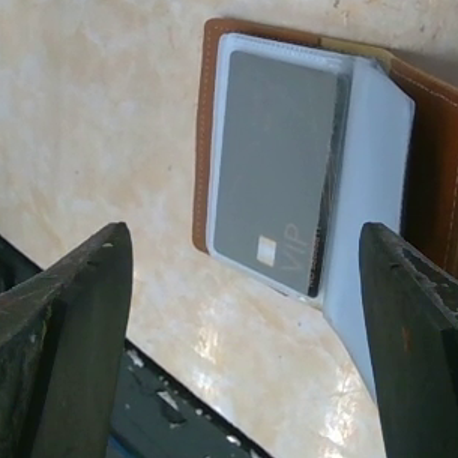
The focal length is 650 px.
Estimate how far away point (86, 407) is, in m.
0.104
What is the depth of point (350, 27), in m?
0.229
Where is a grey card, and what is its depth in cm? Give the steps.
Pixel: (287, 98)
Endpoints: (261, 274), (290, 63)
Span in pixels = sqrt((290 - 261)^2 + (274 - 63)^2) = 213 px
Real span: about 8.5 cm
Depth = focal length * real span / span in pixels = 650 * 8.5 / 213 = 25.9 cm
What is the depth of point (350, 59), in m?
0.221
